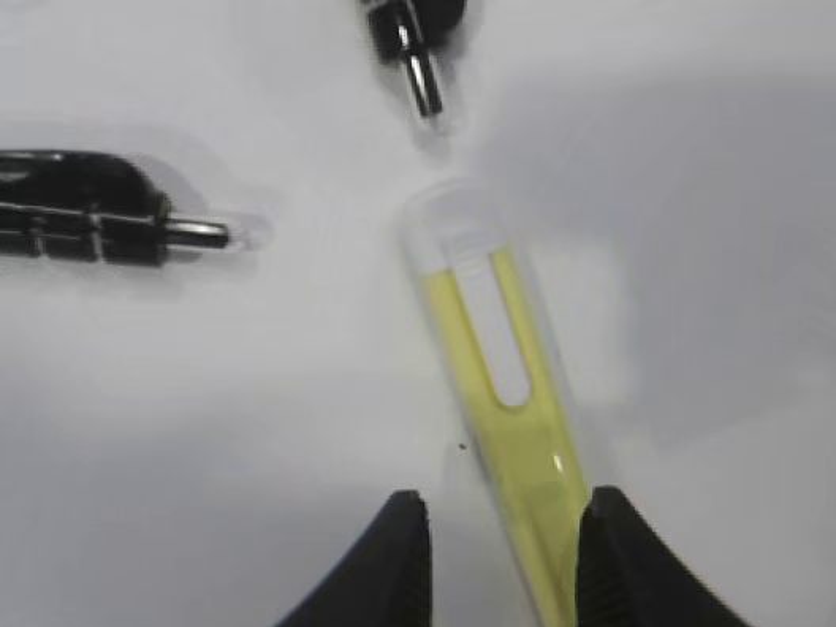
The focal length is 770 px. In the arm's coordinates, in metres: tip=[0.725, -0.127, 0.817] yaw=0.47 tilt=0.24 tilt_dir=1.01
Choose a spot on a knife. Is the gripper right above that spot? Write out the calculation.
Knife: at (499, 398)
Spot straight below the gripper: (483, 472)
Offset right in the image ≈ 0.003 m
Offset up in the image ≈ 0.014 m
Image right, in the arm's axes = (cos(yaw), sin(yaw)) = (cos(0.47), sin(0.47)) = (0.892, 0.453)
Image up, in the arm's axes = (-sin(yaw), cos(yaw)) = (-0.453, 0.892)
Move = offset right · image right + offset up · image up = 0.003 · (0.892, 0.453) + 0.014 · (-0.453, 0.892) = (-0.004, 0.014) m
New position = tip + move = (0.725, -0.127) + (-0.004, 0.014) = (0.721, -0.113) m
Distance to move = √((-0.004)² + 0.014²) = 0.015 m
Lined up (within 0.02 m)? 0.015 < 0.02, so yes
